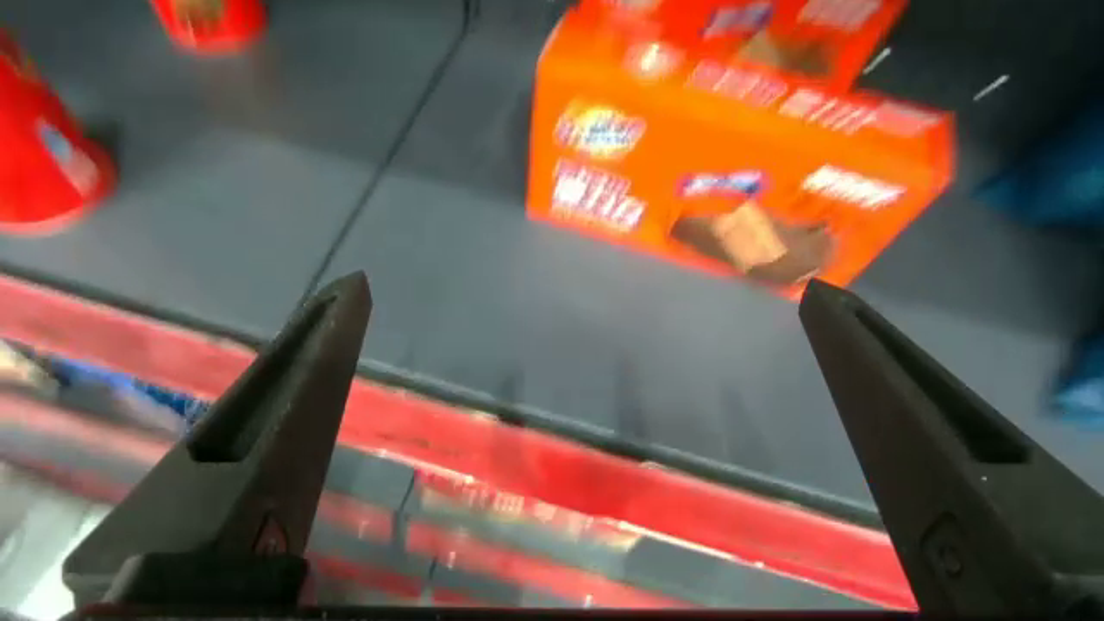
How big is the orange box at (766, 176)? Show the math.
Real size ≈ 17.1 cm
Edges: (534, 113), (913, 217)
Size in the image = √((913 − 534)² + (217 − 113)²) = 393 px
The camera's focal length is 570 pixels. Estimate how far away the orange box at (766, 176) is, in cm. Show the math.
Distance = focal length × real size / size in the image = 570 × 17.1 / 393 = 24.8 cm
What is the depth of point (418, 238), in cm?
30.8
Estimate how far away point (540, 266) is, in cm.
30.5
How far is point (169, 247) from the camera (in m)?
0.295
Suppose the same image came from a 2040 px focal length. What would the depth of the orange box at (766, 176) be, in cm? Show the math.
Distance = focal length × real size / size in the image = 2040 × 17.1 / 393 = 88.8 cm
